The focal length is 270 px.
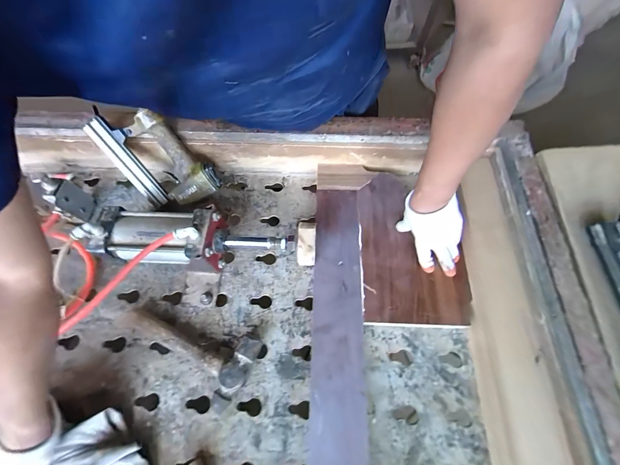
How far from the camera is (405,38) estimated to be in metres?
1.353

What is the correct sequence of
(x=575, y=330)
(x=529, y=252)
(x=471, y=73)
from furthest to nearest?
(x=529, y=252), (x=575, y=330), (x=471, y=73)

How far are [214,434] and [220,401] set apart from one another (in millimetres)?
68

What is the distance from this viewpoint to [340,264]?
52.2 centimetres

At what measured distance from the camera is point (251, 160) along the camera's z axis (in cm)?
60.9

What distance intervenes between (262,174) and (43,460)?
23.65 inches

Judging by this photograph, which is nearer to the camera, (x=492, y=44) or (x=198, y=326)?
(x=492, y=44)

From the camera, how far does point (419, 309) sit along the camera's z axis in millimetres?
487

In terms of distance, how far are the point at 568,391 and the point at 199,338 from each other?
590 mm

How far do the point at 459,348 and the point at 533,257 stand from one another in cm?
20.2

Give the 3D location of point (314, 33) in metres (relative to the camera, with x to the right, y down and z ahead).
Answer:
(0.004, -0.177, 0.241)

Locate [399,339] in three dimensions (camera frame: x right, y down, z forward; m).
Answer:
(0.167, 0.198, 0.502)

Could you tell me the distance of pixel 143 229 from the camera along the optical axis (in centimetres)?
48.6

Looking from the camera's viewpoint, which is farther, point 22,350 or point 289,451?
point 289,451

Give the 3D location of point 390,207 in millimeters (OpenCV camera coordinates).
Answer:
(170, -52, 573)

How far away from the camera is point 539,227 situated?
18.33 inches

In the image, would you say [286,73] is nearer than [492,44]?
No

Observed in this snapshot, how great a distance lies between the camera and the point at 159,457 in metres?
0.432

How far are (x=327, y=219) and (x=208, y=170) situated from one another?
263 millimetres

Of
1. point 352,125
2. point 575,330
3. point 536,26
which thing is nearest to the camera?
point 536,26

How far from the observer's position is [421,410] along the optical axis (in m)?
0.459

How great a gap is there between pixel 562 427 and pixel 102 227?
0.772 meters

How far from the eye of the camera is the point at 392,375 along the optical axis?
48.1cm
